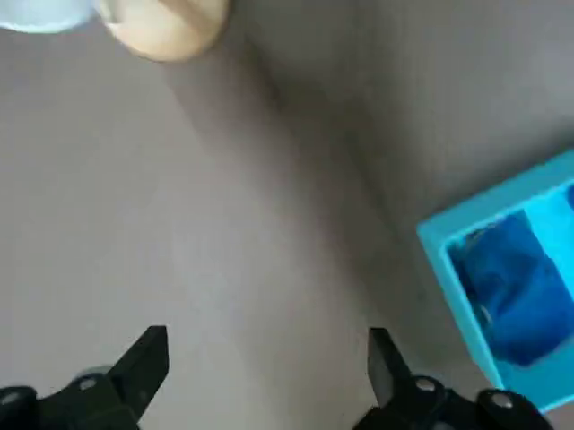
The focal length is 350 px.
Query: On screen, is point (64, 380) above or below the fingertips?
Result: below
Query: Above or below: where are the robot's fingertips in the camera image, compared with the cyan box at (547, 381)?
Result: above
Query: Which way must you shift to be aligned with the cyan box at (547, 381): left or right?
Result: right
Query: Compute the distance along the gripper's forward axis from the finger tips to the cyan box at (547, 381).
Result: around 10 in
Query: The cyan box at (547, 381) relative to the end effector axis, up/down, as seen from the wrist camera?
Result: down 7 in
